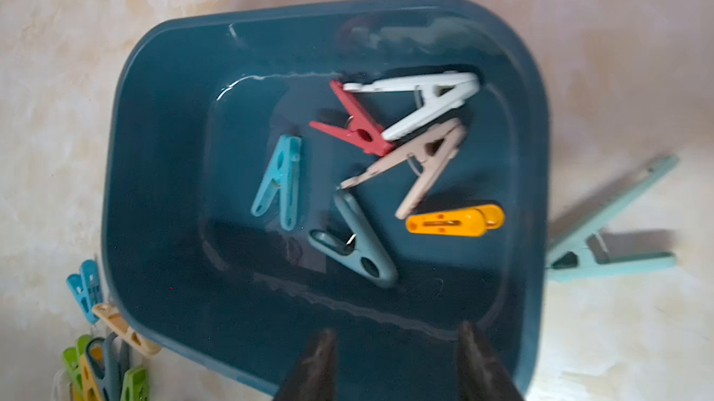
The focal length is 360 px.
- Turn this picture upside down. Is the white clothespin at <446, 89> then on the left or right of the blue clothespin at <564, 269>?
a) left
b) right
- b
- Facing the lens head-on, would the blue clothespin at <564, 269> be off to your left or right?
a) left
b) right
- a
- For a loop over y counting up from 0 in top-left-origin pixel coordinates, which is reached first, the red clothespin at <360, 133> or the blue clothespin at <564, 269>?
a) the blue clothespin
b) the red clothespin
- b
